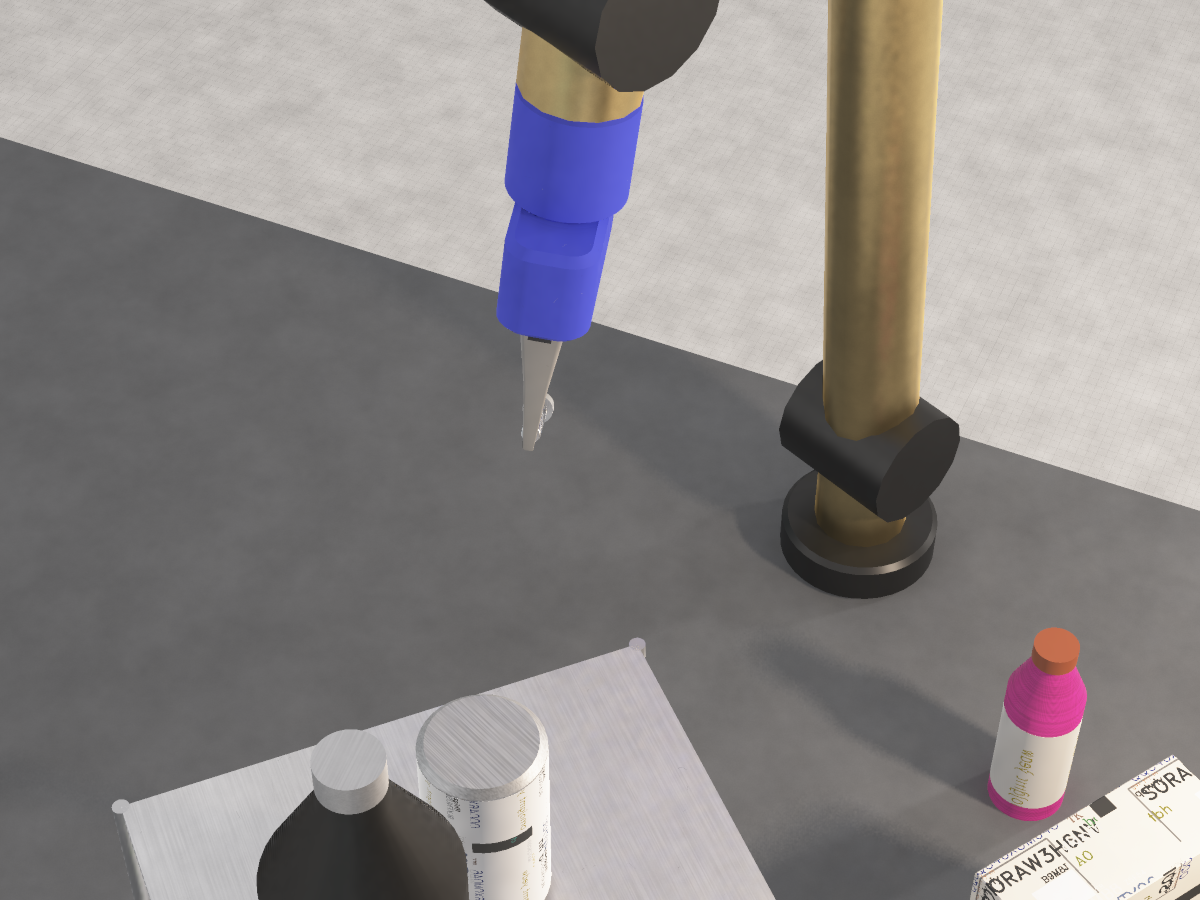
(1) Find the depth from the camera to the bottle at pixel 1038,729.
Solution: 1.59 metres
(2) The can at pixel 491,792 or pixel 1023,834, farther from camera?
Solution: Pixel 1023,834
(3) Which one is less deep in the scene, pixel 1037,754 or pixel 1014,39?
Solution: Pixel 1037,754
